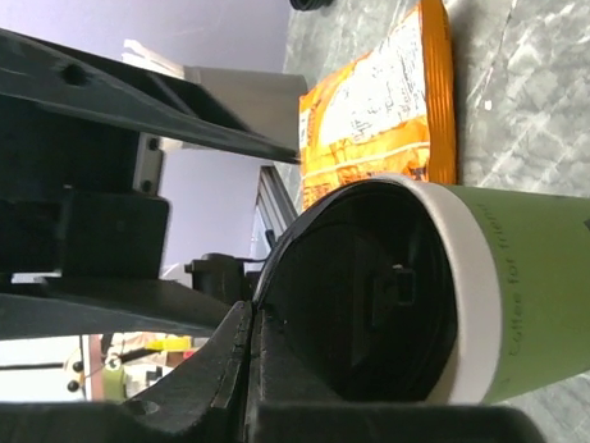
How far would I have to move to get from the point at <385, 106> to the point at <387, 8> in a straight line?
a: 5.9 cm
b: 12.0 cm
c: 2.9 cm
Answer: b
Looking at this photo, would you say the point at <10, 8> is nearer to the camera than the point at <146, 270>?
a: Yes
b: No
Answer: b
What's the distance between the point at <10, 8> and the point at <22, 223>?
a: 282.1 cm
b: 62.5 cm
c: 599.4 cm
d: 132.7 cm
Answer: b
